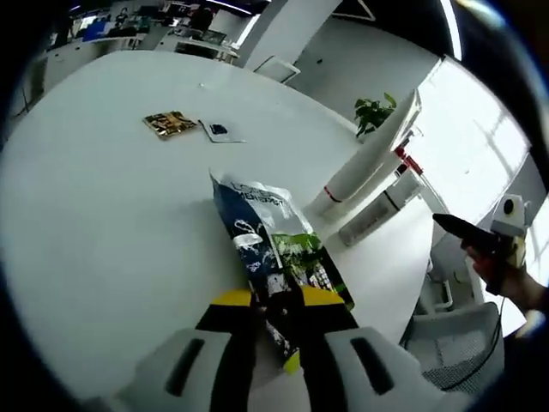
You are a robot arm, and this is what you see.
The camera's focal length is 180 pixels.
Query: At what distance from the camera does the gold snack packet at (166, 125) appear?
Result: 19 centimetres.
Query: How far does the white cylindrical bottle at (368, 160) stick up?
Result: 17 centimetres.
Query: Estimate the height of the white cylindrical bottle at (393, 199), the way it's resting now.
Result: 11 centimetres.
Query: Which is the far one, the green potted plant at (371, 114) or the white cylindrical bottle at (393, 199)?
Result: The green potted plant.
